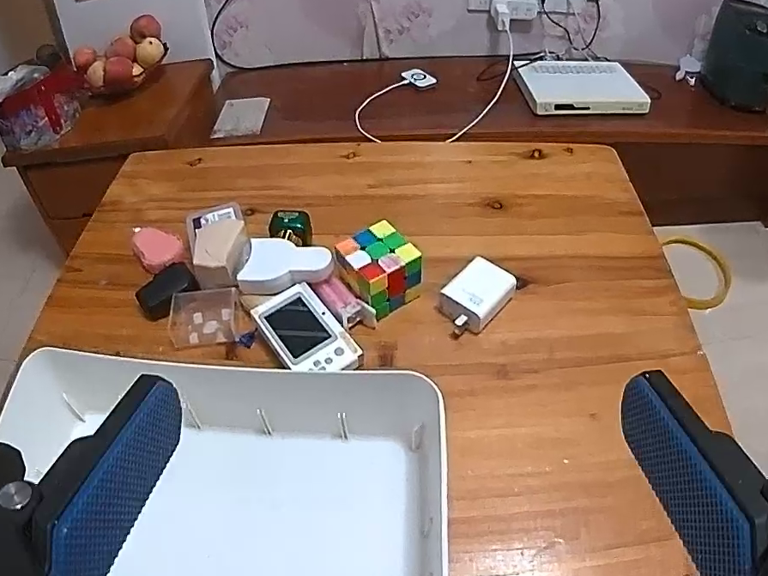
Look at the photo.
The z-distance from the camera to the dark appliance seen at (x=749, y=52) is 117cm.
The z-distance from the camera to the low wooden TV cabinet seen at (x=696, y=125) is 122cm.
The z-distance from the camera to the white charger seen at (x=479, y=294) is 44cm.
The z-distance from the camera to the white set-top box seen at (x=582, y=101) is 121cm.
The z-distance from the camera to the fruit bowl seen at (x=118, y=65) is 110cm.
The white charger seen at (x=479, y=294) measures 6cm across.
